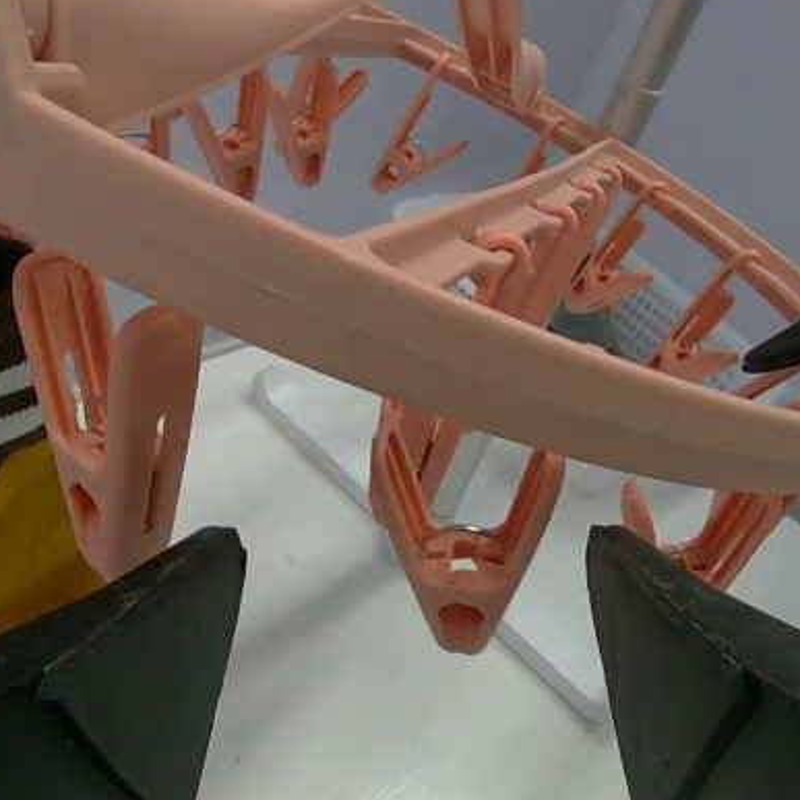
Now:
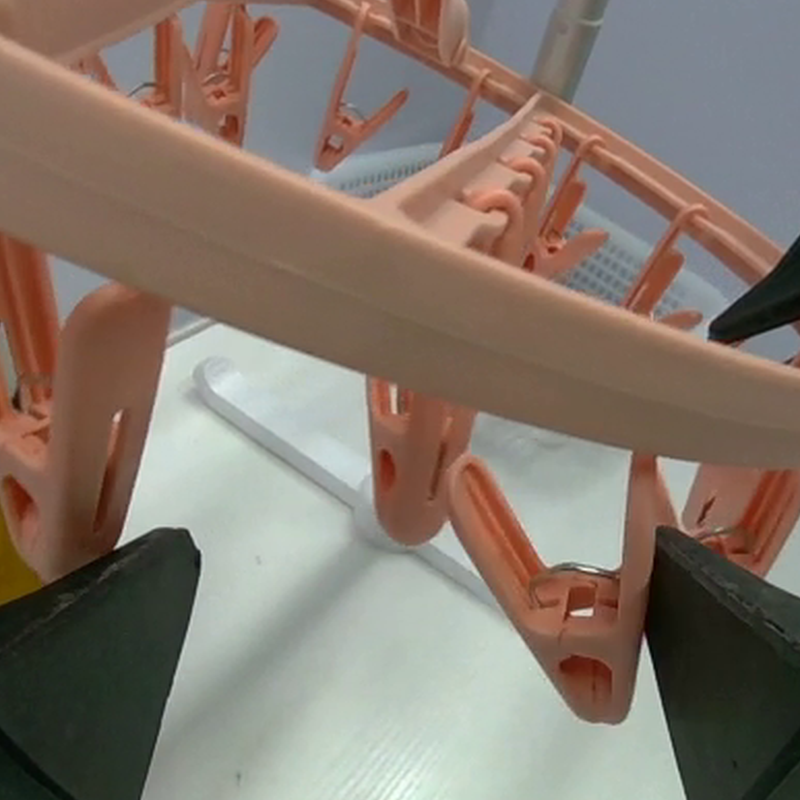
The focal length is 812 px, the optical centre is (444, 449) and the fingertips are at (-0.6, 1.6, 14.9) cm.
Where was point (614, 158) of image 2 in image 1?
[676, 203]
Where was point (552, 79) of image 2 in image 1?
[618, 129]
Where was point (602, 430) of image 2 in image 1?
[568, 446]
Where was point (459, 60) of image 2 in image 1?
[534, 108]
